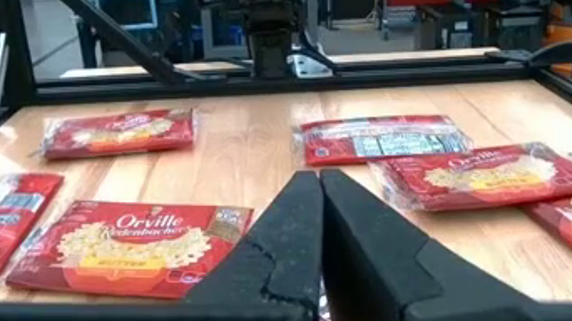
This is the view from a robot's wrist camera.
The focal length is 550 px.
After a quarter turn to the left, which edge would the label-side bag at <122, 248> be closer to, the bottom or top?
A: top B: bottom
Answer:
B
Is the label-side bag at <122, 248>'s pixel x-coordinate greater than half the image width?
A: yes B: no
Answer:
B
